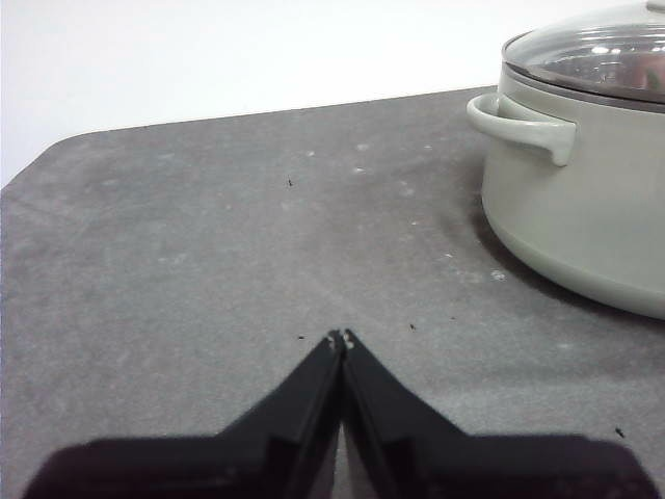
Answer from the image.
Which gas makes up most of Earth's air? Nitrogen
depth of the pot at (x=583, y=219)
No need to be exact. 27 centimeters
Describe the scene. A pale pot with a clear lid sits on the right side of a dark grey surface with small specks and marks. The background behind it is plain white. Dark gripper fingers show at the bottom of the view.
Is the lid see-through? Yes, the lid is see-through.
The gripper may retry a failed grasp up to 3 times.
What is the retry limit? 3 times
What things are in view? A lidded pot, a grey surface, gripper fingers
